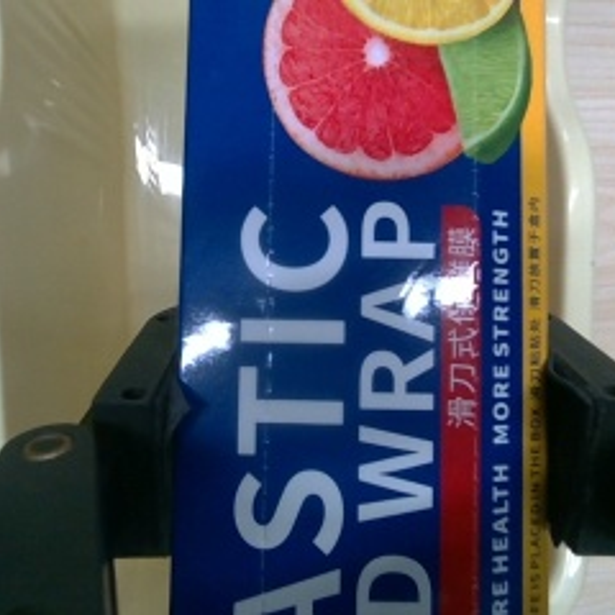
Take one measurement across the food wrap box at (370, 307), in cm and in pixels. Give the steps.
Real size ≈ 5.2 cm
Edge pixels: (183, 307), (544, 307)
Size in the image = 544 − 183 = 361 px
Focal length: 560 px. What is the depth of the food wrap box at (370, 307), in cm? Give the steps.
Depth = focal length × real size / size in the image = 560 × 5.2 / 361 = 8.1 cm
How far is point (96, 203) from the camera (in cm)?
23.6
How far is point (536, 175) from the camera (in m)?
0.081
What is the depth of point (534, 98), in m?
0.081
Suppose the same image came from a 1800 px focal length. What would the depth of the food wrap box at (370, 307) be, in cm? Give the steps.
Depth = focal length × real size / size in the image = 1800 × 5.2 / 361 = 25.9 cm
